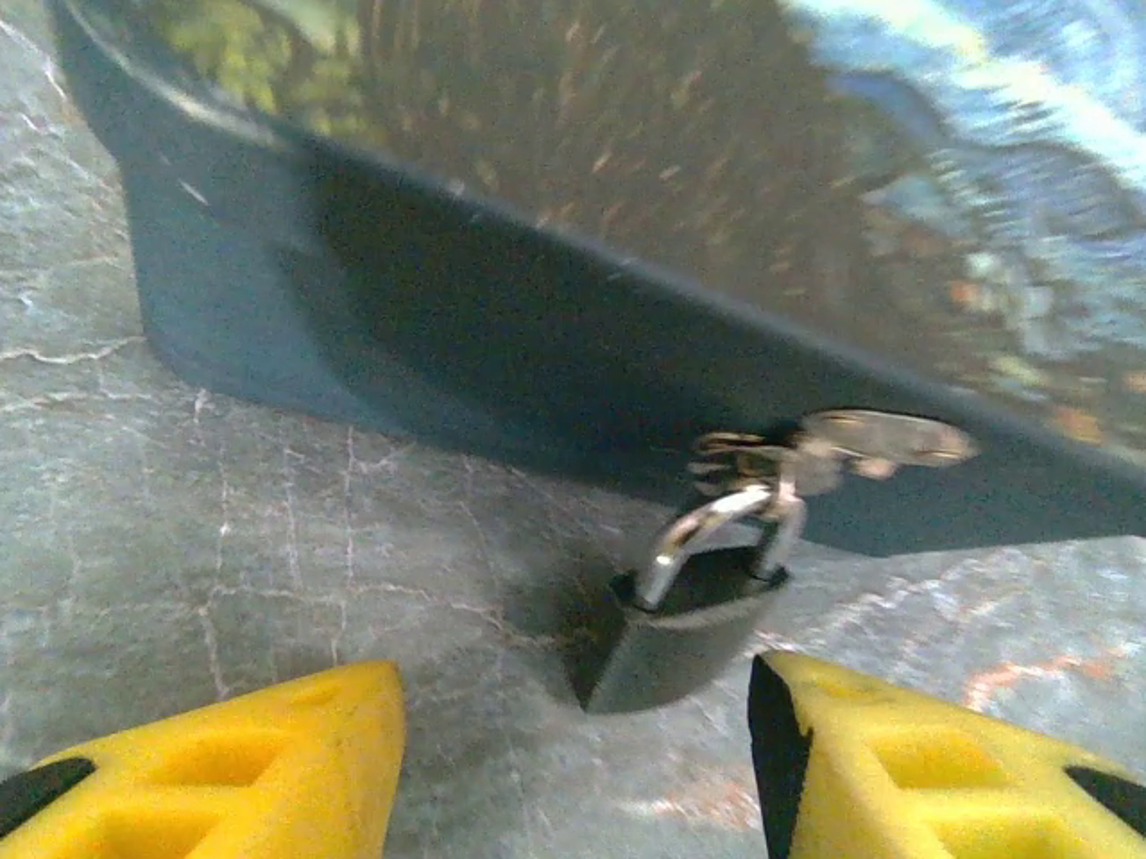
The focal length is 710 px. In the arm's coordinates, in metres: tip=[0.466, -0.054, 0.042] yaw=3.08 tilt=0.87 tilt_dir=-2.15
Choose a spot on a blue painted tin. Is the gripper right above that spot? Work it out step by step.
Blue painted tin: at (591, 269)
Going straight down, the gripper lands at: (486, 679)
Error right in the image ~ -0.022 m (measured parallel to the ground, though from here the point appears right of the landing spot)
Error up in the image ~ 0.036 m
Image right, in the arm's axes = (cos(yaw), sin(yaw)) = (cos(3.08), sin(3.08)) = (-0.998, 0.062)
Image up, in the arm's axes = (-sin(yaw), cos(yaw)) = (-0.062, -0.998)
Move = error right * image right + error up * image up = -0.022 * (-0.998, 0.062) + 0.036 * (-0.062, -0.998) = (0.020, -0.037) m
Goal = tip + move = (0.466, -0.054) + (0.020, -0.037) = (0.486, -0.091) m
Distance to move = sqrt(0.020**2 + (-0.037)**2) = 0.042 m
Lined up (within 0.02 m)? 0.042 >= 0.02, so no
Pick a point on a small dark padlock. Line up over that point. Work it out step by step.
Small dark padlock: at (690, 641)
Going straight down, the gripper lands at: (486, 679)
Error right in the image ~ 0.022 m
Error up in the image ~ 0.006 m
Image right, in the arm's axes = (cos(yaw), sin(yaw)) = (cos(3.08), sin(3.08)) = (-0.998, 0.062)
Image up, in the arm's axes = (-sin(yaw), cos(yaw)) = (-0.062, -0.998)
Move = error right * image right + error up * image up = 0.022 * (-0.998, 0.062) + 0.006 * (-0.062, -0.998) = (-0.022, -0.005) m
Goal = tip + move = (0.466, -0.054) + (-0.022, -0.005) = (0.444, -0.059) m
Distance to move = sqrt((-0.022)**2 + (-0.005)**2) = 0.023 m
Lined up to begin with (within 0.02 m)? 0.023 >= 0.02, so no
